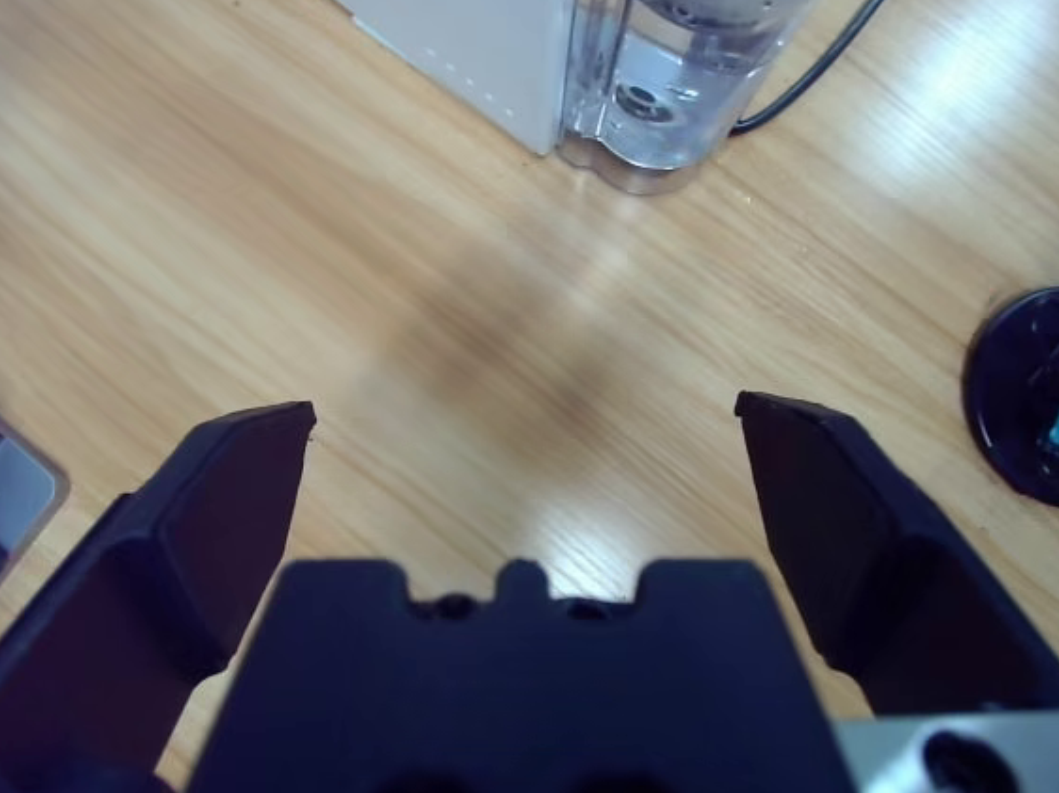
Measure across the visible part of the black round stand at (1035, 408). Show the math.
Real size ≈ 10.3 cm
Opposite edges: (1035, 291), (1035, 500)
Size in the image = 500 - 291 = 209 px
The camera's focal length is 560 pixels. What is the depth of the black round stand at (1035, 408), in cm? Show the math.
Depth = focal length * real size / size in the image = 560 * 10.3 / 209 = 27.6 cm
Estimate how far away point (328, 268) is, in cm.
28.0
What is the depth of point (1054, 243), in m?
0.283
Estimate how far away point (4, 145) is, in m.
0.283
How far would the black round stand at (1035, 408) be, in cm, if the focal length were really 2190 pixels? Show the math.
Depth = focal length * real size / size in the image = 2190 * 10.3 / 209 = 107.9 cm
